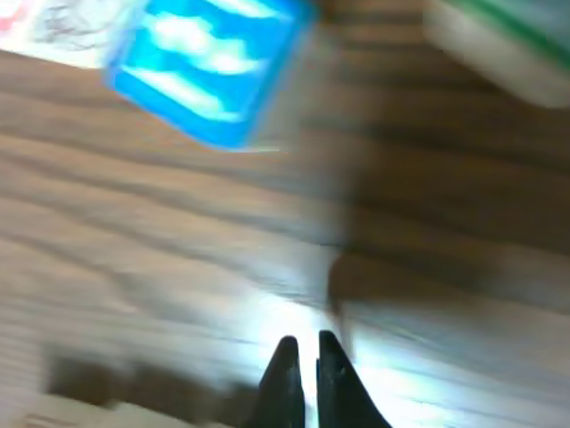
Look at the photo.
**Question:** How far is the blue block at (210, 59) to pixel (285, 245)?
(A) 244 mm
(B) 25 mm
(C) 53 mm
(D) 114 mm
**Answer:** (C) 53 mm

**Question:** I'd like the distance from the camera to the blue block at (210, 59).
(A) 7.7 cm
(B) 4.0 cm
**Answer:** (A) 7.7 cm

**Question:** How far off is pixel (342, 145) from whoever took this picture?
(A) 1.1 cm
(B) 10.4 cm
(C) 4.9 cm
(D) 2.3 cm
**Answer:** (B) 10.4 cm

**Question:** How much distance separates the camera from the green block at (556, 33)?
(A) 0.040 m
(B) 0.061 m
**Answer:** (B) 0.061 m

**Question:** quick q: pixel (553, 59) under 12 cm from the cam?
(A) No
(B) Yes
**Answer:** (B) Yes

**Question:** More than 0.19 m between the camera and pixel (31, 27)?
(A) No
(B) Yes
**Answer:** (A) No

